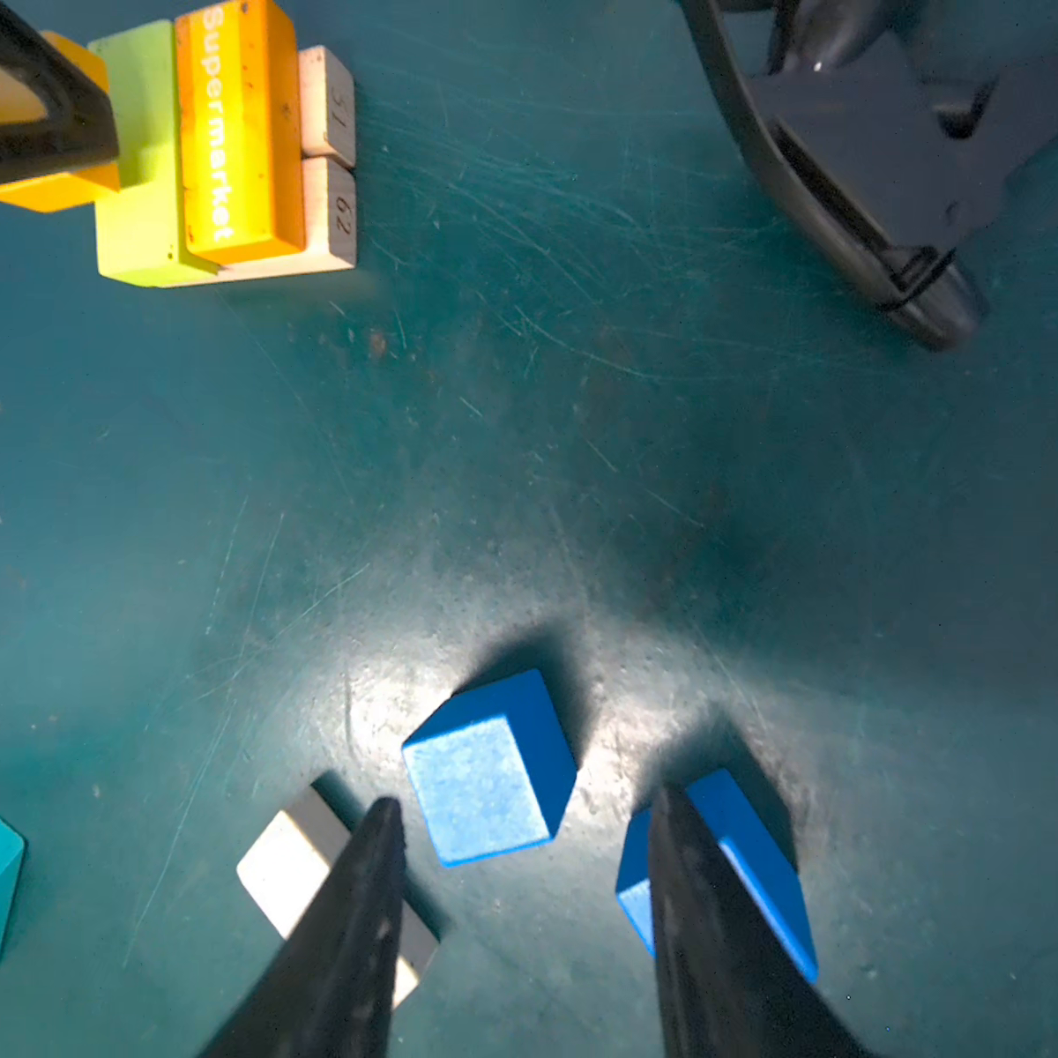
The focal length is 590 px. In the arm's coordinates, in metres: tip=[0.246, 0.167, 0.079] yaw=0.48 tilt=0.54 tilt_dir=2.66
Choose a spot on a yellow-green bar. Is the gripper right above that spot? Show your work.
Yellow-green bar: at (137, 236)
Going straight down, the gripper lands at: (586, 678)
Error right in the picture: about -0.118 m
Error up in the picture: about 0.112 m
Picture right, in the arm's axes = (cos(yaw), sin(yaw)) = (cos(0.48), sin(0.48)) = (0.887, 0.462)
Picture up, in the arm's axes = (-sin(yaw), cos(yaw)) = (-0.462, 0.887)
Move = error right * picture right + error up * picture up = -0.118 * (0.887, 0.462) + 0.112 * (-0.462, 0.887) = (-0.156, 0.045) m
Target = tip + move = (0.246, 0.167) + (-0.156, 0.045) = (0.090, 0.212) m
Distance to move = sqrt((-0.156)^2 + 0.045^2) = 0.162 m
Lined up (within 0.02 m)? 0.162 >= 0.02, so no
